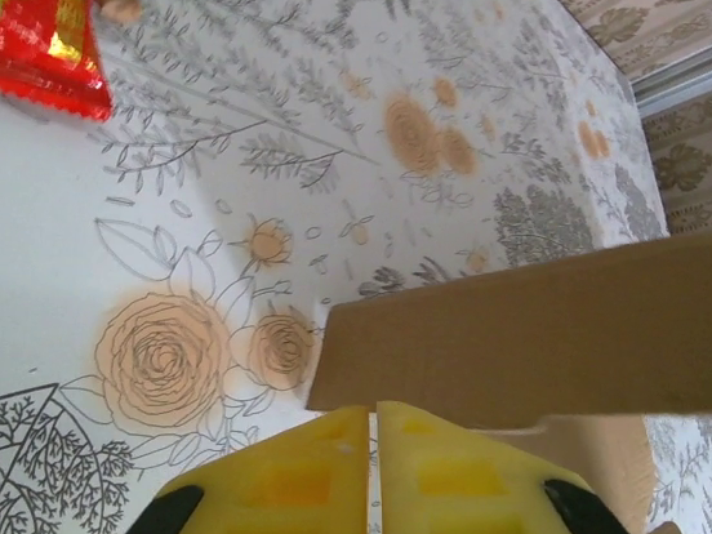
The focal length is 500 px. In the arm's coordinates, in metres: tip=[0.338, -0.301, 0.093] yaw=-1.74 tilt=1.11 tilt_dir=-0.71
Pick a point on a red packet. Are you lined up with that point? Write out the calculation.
Red packet: pixel (21, 38)
Where the gripper would land if lowered vertically: (182, 443)
Error right in the image ≈ -0.066 m
Error up in the image ≈ 0.093 m
Image right, in the arm's axes = (cos(yaw), sin(yaw)) = (cos(-1.74), sin(-1.74)) = (-0.168, -0.986)
Image up, in the arm's axes = (-sin(yaw), cos(yaw)) = (0.986, -0.168)
Move = error right × image right + error up × image up = -0.066 × (-0.168, -0.986) + 0.093 × (0.986, -0.168) = (0.103, 0.049) m
New position = tip + move = (0.338, -0.301) + (0.103, 0.049) = (0.441, -0.252) m
Length of the move = √(0.103² + 0.049²) = 0.114 m
Lined up (within 0.02 m)? 0.114 ≥ 0.02, so no
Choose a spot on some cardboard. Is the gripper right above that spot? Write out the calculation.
Cardboard: pixel (652, 326)
Where the gripper would land if lowered vertically: (182, 443)
Error right in the image ≈ 0.047 m
Error up in the image ≈ 0.020 m
Image right, in the arm's axes = (cos(yaw), sin(yaw)) = (cos(-1.74), sin(-1.74)) = (-0.168, -0.986)
Image up, in the arm's axes = (-sin(yaw), cos(yaw)) = (0.986, -0.168)
Move = error right × image right + error up × image up = 0.047 × (-0.168, -0.986) + 0.020 × (0.986, -0.168) = (0.012, -0.050) m
New position = tip + move = (0.338, -0.301) + (0.012, -0.050) = (0.350, -0.351) m
Length of the move = √(0.012² + (-0.050)²) = 0.051 m
Lined up (within 0.02 m)? 0.051 ≥ 0.02, so no
